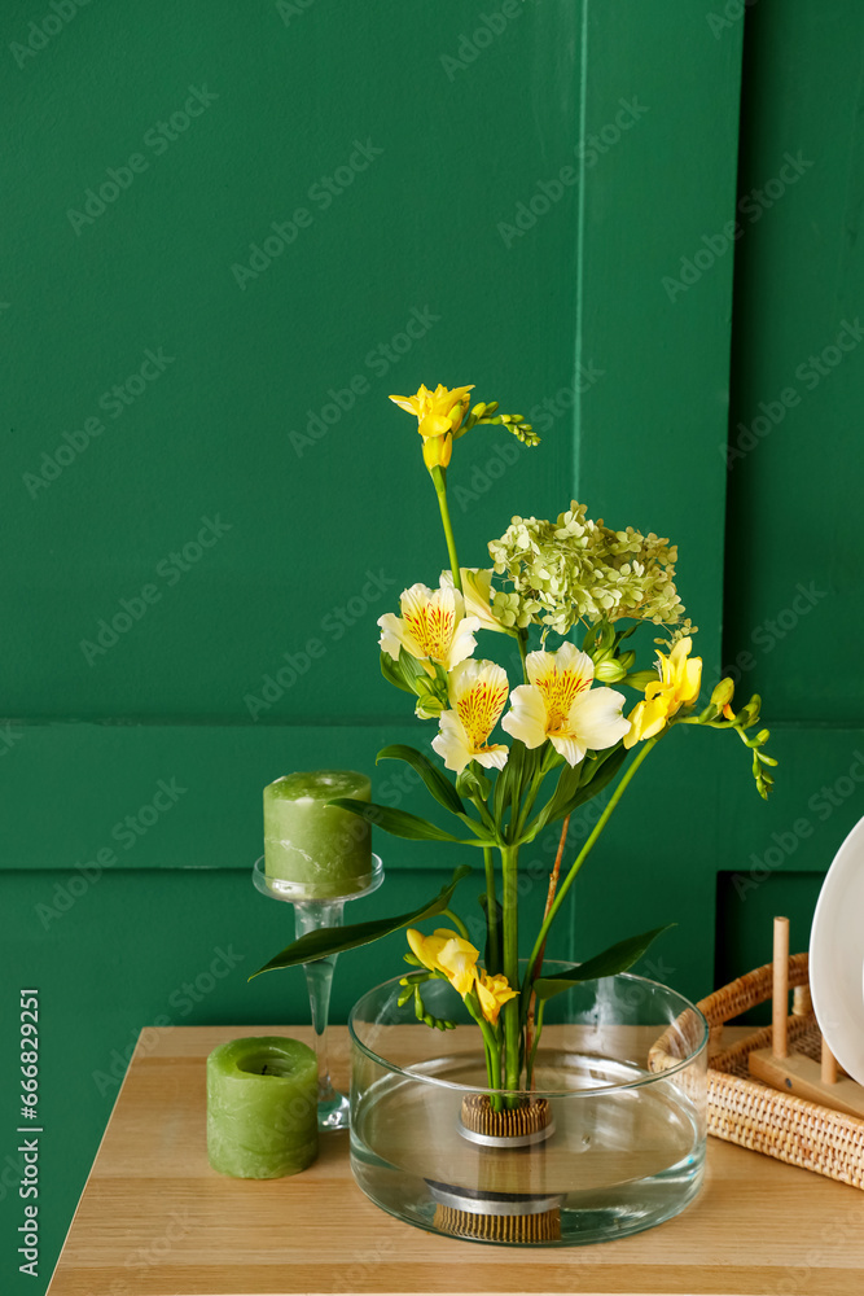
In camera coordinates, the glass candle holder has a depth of 1170 millimeters.
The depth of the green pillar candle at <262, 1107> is 1094 millimeters.
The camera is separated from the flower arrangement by 999 millimeters.
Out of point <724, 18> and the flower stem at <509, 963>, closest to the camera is the flower stem at <509, 963>.
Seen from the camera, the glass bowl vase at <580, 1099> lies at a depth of 1055 millimeters.
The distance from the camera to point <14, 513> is 1315 millimeters.
